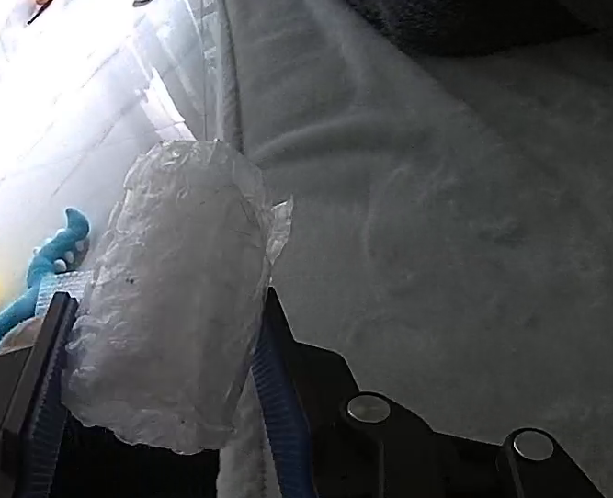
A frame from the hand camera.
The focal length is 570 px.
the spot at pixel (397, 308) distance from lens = 10 inches.
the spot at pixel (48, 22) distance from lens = 67 inches.
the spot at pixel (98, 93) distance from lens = 51 inches.
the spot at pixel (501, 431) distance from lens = 8 inches.
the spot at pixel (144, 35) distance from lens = 56 inches.
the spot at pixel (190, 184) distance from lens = 5 inches.
